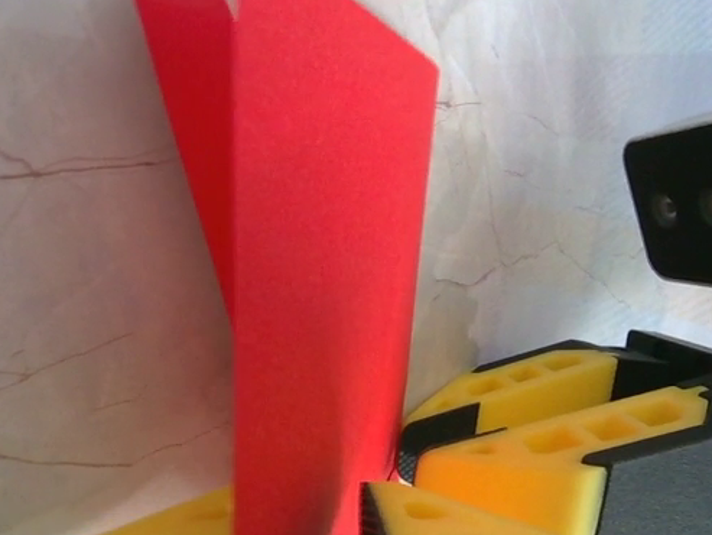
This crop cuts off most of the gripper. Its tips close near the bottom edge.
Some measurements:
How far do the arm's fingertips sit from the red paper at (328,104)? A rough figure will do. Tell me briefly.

About 6 cm straight-line.

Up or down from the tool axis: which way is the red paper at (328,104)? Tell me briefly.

The gripper should go up.

